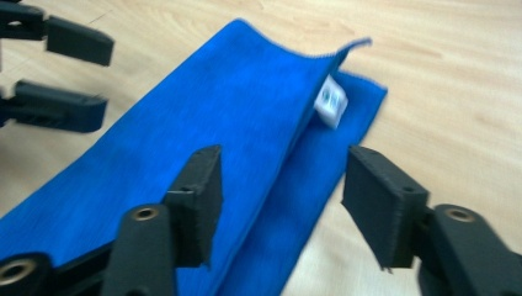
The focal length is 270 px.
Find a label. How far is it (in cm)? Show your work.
Position in the image: (330, 101)
Edges: (323, 120), (339, 87)
Apparent size = sqrt((339 - 323)^2 + (120 - 87)^2) = 37 px
Physical size: about 2.2 cm
Distance = focal length * physical size / apparent size = 270 * 2.2 / 37 = 16.1 cm
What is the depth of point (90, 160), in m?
0.180
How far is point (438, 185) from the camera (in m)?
0.150
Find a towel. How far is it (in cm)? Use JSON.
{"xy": [234, 123], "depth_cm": 18.8}
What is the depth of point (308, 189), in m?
0.155
